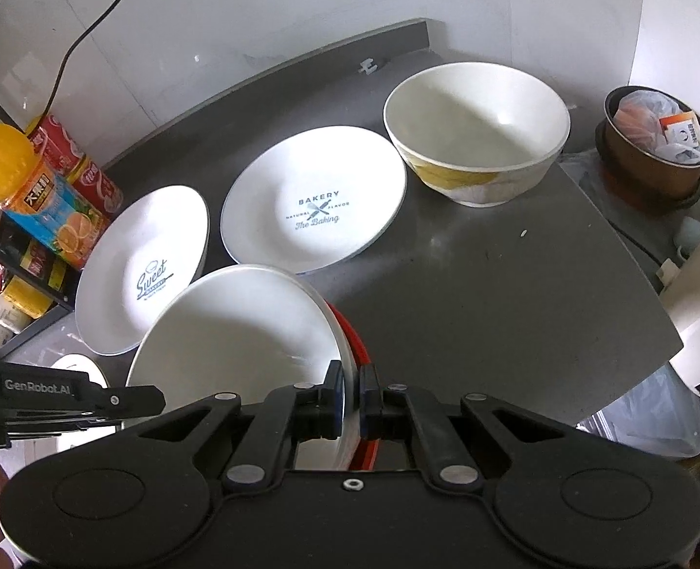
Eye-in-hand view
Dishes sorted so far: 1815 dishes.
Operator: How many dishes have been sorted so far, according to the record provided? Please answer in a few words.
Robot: 1815 dishes
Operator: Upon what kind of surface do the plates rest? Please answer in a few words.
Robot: A dark grey countertop
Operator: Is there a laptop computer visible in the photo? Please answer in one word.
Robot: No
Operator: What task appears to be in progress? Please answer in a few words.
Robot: Handling or arranging dishes
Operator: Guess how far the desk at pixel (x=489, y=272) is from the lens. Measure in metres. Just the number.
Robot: 0.259
